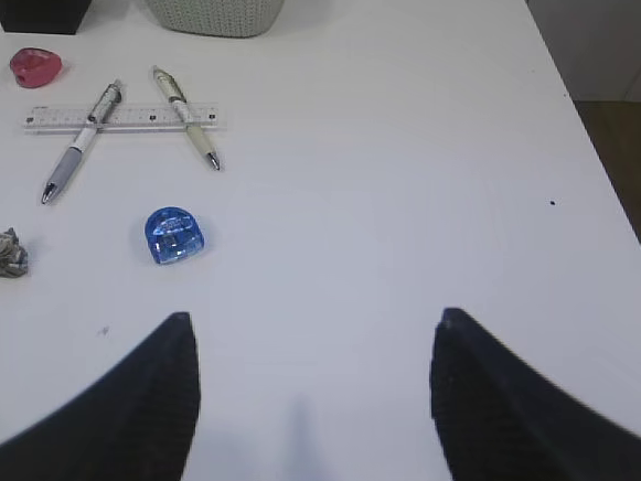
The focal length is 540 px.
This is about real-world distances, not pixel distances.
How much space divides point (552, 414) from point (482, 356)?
0.02 m

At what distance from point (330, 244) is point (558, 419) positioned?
32.8 centimetres

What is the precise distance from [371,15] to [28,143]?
368 millimetres

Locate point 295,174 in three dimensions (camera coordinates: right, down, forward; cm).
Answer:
(-2.1, -5.4, 44.2)

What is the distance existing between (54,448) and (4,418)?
29.8 centimetres

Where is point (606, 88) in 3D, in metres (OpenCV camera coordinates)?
(0.836, -0.445, 1.582)

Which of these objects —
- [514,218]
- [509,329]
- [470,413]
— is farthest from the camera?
[514,218]

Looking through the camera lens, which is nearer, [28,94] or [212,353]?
[212,353]

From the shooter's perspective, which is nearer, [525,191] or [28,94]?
[525,191]

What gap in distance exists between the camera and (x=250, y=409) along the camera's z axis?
0.33 meters

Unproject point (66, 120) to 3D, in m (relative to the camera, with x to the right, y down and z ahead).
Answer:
(-0.212, -0.100, 0.449)

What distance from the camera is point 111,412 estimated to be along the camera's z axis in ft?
0.26

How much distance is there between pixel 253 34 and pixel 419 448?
420 mm

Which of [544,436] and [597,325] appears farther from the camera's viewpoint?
[597,325]

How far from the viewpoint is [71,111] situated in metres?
0.46

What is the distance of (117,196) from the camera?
41.9cm

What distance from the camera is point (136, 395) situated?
0.09 meters

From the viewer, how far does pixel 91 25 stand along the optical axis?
21.54 inches

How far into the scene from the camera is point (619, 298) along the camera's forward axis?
15.34 inches

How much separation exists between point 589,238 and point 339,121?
8.87 inches

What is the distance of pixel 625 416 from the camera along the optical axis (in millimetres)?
341

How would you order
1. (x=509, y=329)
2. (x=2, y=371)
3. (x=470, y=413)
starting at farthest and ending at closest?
1. (x=509, y=329)
2. (x=2, y=371)
3. (x=470, y=413)

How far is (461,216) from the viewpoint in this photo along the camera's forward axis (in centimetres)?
42.5
